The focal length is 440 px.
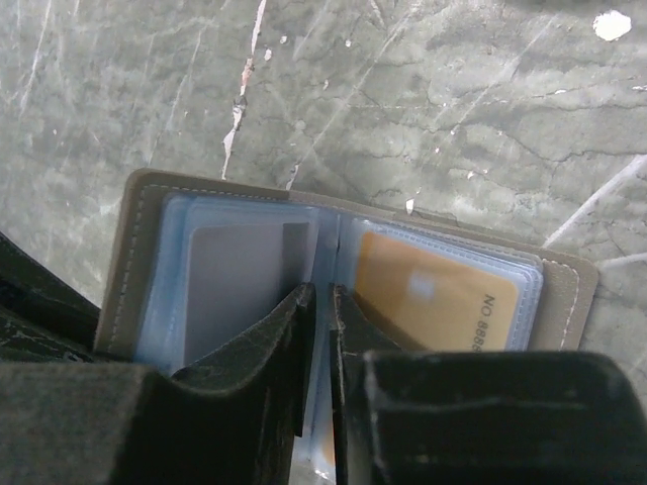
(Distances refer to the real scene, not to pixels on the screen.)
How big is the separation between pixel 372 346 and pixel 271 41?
0.125m

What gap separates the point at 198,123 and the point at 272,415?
0.482 ft

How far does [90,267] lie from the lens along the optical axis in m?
0.258

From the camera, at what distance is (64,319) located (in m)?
0.112

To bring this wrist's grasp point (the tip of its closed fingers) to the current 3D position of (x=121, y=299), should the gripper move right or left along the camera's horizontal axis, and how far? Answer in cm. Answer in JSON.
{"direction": "left", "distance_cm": 4.7}

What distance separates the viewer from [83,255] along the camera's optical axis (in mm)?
261

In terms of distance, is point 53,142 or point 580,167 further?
point 53,142

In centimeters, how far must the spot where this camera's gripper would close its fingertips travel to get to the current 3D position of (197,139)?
9.4

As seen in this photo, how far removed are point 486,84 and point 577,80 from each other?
0.075 feet

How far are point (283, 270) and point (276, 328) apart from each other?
0.124ft

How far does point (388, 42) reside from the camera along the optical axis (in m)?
0.137

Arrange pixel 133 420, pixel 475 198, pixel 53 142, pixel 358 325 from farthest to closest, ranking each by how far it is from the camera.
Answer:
pixel 53 142
pixel 475 198
pixel 358 325
pixel 133 420

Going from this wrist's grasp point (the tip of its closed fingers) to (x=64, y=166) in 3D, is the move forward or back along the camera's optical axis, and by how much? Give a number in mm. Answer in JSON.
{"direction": "forward", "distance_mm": 117}

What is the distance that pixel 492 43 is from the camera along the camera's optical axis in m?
0.119

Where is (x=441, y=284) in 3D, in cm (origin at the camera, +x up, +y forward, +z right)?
(-1.2, 12.4, 3.4)

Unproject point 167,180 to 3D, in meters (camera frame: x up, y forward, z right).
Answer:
(0.015, 0.107, -0.038)

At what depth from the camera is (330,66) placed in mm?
151

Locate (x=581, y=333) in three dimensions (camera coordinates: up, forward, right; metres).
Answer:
(-0.024, 0.112, 0.068)

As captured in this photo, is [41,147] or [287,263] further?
[41,147]

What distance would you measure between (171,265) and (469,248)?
0.082 meters

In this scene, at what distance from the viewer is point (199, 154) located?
0.194m

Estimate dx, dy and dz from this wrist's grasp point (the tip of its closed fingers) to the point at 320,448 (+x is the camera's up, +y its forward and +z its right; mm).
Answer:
(-57, 10, 0)

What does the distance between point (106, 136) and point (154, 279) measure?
0.161 metres

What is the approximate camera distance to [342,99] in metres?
0.149

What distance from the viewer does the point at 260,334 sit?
3.97 inches

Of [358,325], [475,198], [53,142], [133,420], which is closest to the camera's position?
[133,420]

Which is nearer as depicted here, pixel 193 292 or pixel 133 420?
pixel 133 420
